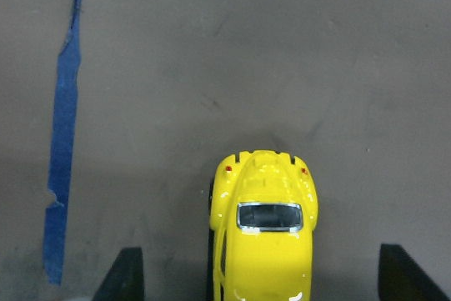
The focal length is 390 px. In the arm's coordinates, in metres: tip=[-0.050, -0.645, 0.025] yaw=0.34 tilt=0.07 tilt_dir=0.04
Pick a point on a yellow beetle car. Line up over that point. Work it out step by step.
Yellow beetle car: pixel (264, 209)
Going straight down, the gripper lands at: (259, 258)
Gap right in the image: about 0.002 m
Gap up in the image: about 0.023 m
Image right, in the arm's axes = (cos(yaw), sin(yaw)) = (cos(0.34), sin(0.34)) = (0.943, 0.333)
Image up, in the arm's axes = (-sin(yaw), cos(yaw)) = (-0.333, 0.943)
Move = gap right * image right + gap up * image up = 0.002 * (0.943, 0.333) + 0.023 * (-0.333, 0.943) = (-0.006, 0.022) m
New position = tip + move = (-0.050, -0.645) + (-0.006, 0.022) = (-0.056, -0.623) m
Distance to move = sqrt((-0.006)^2 + 0.022^2) = 0.023 m
Lined up to begin with (within 0.02 m)? 0.023 >= 0.02, so no
